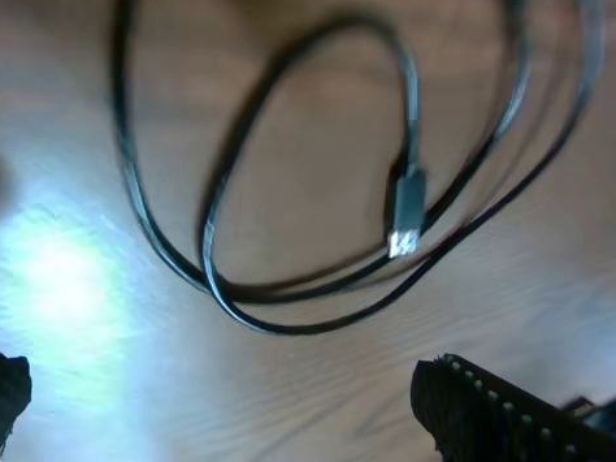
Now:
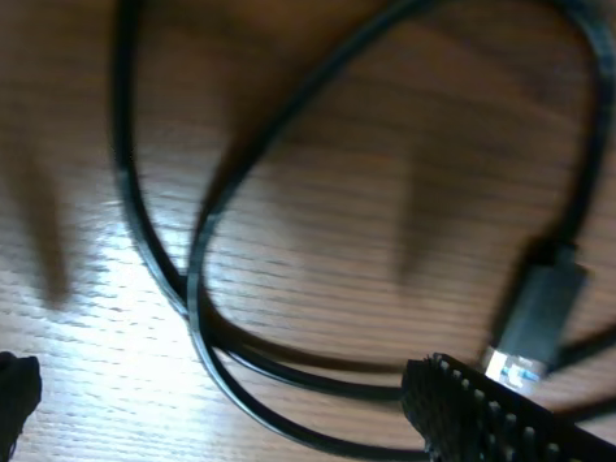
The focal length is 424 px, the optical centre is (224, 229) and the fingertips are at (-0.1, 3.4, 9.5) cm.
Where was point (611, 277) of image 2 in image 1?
[438, 168]
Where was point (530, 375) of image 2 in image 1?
[413, 237]
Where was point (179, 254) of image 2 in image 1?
[190, 252]
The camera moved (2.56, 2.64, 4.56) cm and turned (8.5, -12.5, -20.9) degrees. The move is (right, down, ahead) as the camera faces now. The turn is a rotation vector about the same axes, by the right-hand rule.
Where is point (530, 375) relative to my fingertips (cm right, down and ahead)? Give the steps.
In image 1: (413, 237)
Lens distortion: small
With the camera's turn undone = (413, 237) rotated by (-8.5, 12.5, 20.9) degrees = (512, 402)
Parallax in y = 402 − 375 = 27 px
Pixels from centre = 402 − 229 = 173 px
Depth = (focal length × move down − pixels from centre × move ahead) ÷ parallax = (424 × 2.64 − 173 × 4.56) ÷ 27 = (1119.36 − 788.88) ÷ 27 = 330.48 ÷ 27 = 12.2 cm
Right of the camera = (x − centre x) × depth ÷ focal length = (530 − 224) × 12.2 ÷ 424 = 8.8 cm
Down from the camera = (y − centre y) × depth ÷ focal length = (375 − 229) × 12.2 ÷ 424 = 4.2 cm
Offset = (right, down, depth) − fingertips = (8.8, 4.2, 12.2) − (-0.1, 3.4, 9.5) = (8.9, 0.8, 2.7) cm
Between the fingers? no
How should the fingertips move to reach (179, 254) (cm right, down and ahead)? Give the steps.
In image 1: (190, 252)
Lens distortion: small
With the camera's turn undone = (190, 252) rotated by (-8.5, 12.5, 20.9) degrees = (263, 318)
Parallax in x = 263 − 179 = 84 px
Pixels from centre = 263 − 224 = 39 px
Depth = (focal length × move right − pixels from centre × move ahead) ÷ parallax = (424 × 2.56 − 39 × 4.56) ÷ 84 = (1085.44 − 177.84) ÷ 84 = 907.6 ÷ 84 = 10.8 cm
Right of the camera = (x − centre x) × depth ÷ focal length = (179 − 224) × 10.8 ÷ 424 = -1.1 cm
Down from the camera = (y − centre y) × depth ÷ focal length = (254 − 229) × 10.8 ÷ 424 = 0.6 cm
Offset = (right, down, depth) − fingertips = (-1.1, 0.6, 10.8) − (-0.1, 3.4, 9.5) = (-1.0, -2.8, 1.3) cm
Between the fingers? no
